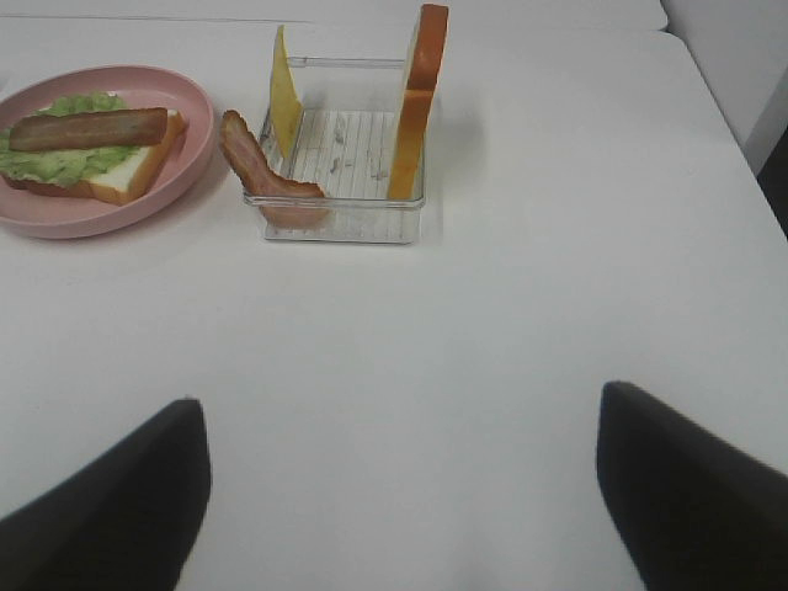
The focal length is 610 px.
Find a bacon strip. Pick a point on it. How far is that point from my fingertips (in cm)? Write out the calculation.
Where the fingertips would meet: at (395, 433), depth ~ 12.0 cm
Bacon strip: at (127, 126), depth ~ 52.0 cm
Forward = object depth - fingertip depth = 52.0 - 12.0 = 40.0 cm
Right of the fingertips ~ -22.4 cm
Down from the fingertips ~ -15.5 cm
Total distance = sqrt(forward**2 + right**2 + down**2) = sqrt(40.0**2 + (-22.4)**2 + (-15.5)**2) = 48.4 cm
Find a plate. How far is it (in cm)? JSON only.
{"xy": [28, 214], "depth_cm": 49.0}
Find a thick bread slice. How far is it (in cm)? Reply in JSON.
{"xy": [425, 54], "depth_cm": 42.4}
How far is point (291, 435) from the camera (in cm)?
37.4
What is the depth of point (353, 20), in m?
0.692
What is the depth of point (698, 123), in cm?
57.0
